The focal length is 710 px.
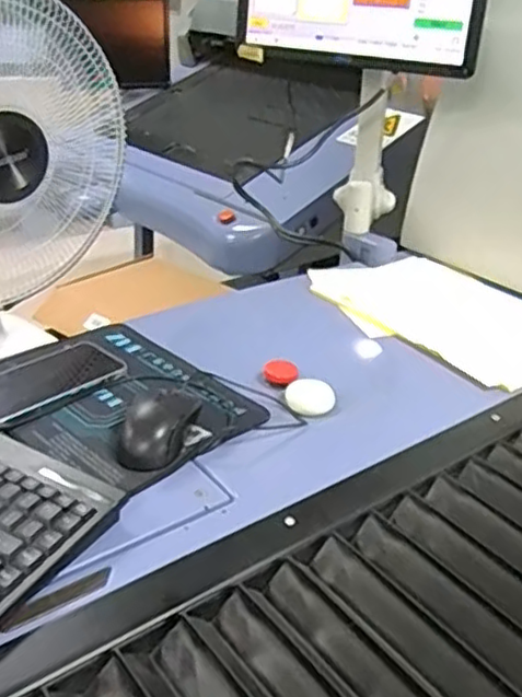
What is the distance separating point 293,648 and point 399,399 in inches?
12.56

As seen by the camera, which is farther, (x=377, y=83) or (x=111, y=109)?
(x=111, y=109)

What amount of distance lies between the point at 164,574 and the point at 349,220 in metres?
0.73

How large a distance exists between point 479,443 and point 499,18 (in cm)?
64.8

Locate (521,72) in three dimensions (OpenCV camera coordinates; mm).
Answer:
(372, -393, 988)

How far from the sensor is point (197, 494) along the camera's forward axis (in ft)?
1.95

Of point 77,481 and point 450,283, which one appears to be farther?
point 450,283

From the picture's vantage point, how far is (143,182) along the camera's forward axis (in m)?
2.19

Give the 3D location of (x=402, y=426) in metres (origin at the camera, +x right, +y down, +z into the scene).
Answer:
(0.138, 0.075, 0.705)

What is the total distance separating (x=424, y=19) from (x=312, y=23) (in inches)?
6.77

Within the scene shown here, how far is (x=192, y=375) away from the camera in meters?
0.74

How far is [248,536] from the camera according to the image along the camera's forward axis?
556mm

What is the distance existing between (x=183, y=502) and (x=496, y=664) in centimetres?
25.0

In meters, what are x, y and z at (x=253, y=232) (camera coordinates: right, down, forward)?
(-0.019, -0.285, 1.719)

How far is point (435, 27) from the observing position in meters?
0.93

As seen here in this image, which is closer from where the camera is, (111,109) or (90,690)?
(90,690)

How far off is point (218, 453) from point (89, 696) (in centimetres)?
23.7

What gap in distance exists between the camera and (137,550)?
0.53m

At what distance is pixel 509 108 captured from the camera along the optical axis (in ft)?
3.30

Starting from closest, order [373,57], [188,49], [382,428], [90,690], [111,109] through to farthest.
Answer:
[90,690], [382,428], [373,57], [111,109], [188,49]

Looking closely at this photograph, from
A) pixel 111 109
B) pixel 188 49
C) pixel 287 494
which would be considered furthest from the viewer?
pixel 188 49

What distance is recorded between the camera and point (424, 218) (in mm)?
1109

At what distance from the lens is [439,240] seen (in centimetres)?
109.8
